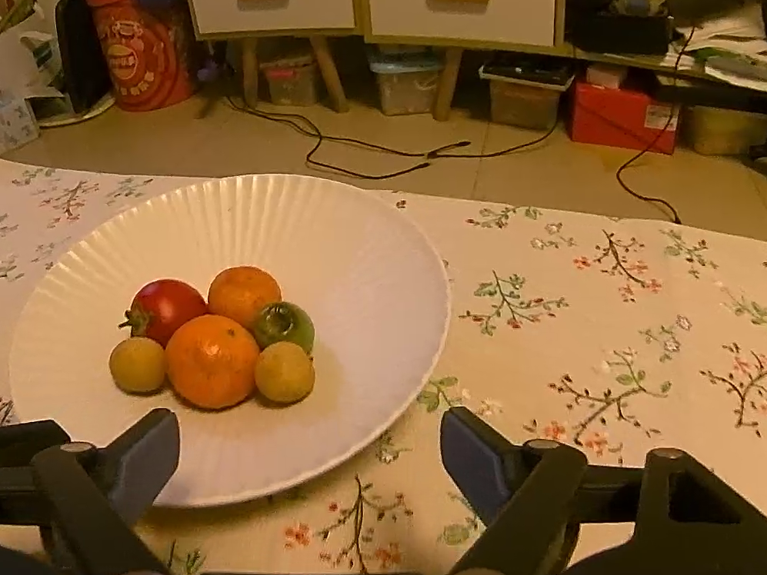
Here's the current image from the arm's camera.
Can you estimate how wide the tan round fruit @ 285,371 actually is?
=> Edge to edge, the tan round fruit @ 285,371 spans 25 millimeters.
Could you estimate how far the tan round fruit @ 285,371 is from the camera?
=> From where the picture was taken, the tan round fruit @ 285,371 is about 235 millimeters away.
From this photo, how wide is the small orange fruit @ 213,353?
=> Edge to edge, the small orange fruit @ 213,353 spans 40 millimeters.
